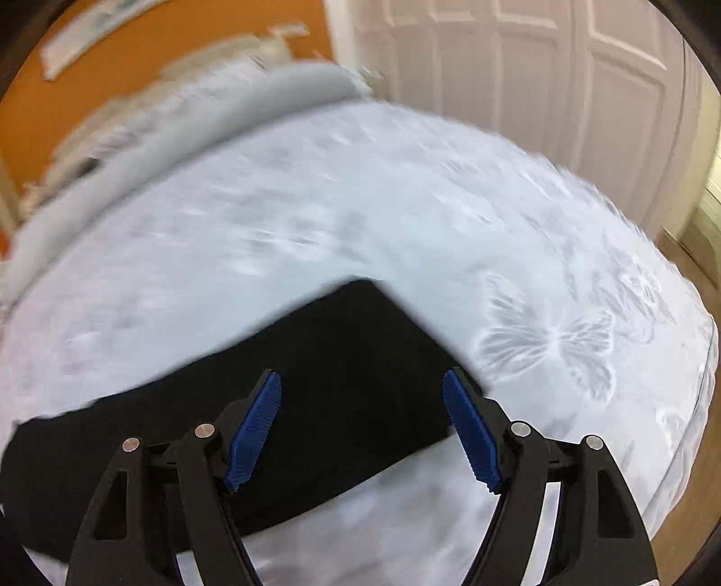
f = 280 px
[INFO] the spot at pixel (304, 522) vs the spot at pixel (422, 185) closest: the spot at pixel (304, 522)
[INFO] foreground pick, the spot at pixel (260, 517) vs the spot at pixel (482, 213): the spot at pixel (260, 517)
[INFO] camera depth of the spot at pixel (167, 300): 0.237 m
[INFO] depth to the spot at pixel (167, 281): 0.256 m
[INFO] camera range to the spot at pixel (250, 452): 0.076 m
